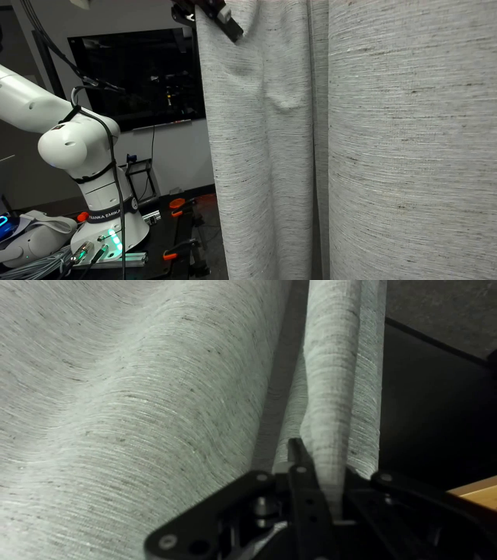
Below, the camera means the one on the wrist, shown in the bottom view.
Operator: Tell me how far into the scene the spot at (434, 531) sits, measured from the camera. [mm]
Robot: It's 104 mm away.
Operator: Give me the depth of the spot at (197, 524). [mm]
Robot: Around 93 mm.
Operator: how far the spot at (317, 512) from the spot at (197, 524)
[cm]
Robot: Estimated: 3.9 cm.
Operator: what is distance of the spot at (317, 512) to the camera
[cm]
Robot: The spot at (317, 512) sits about 9.3 cm away.
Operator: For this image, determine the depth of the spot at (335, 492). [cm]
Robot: 11.9 cm, roughly.
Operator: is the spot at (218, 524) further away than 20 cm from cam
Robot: no
